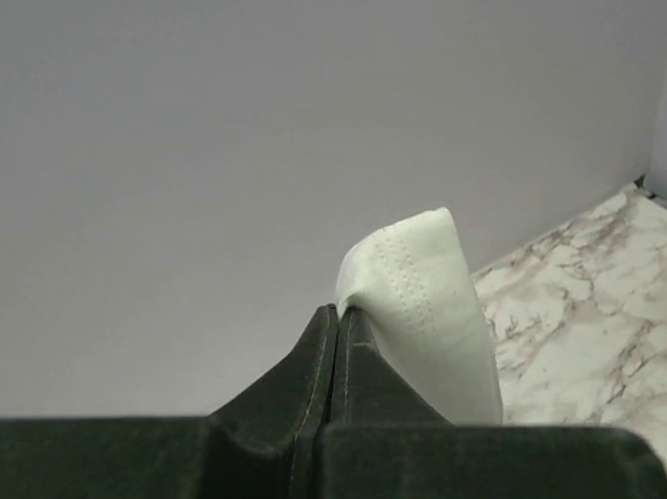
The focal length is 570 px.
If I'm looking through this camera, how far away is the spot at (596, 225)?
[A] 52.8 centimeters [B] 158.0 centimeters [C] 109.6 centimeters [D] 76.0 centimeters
[D] 76.0 centimeters
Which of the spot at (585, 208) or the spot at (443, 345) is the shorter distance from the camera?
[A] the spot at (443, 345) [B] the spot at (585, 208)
[A] the spot at (443, 345)
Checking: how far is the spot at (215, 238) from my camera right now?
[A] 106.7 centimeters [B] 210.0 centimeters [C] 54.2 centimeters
[C] 54.2 centimeters
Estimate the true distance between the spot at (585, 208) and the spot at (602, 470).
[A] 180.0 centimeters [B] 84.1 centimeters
[B] 84.1 centimeters
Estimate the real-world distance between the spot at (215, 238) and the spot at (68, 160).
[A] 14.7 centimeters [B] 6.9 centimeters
[A] 14.7 centimeters
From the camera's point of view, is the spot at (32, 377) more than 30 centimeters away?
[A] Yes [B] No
[A] Yes
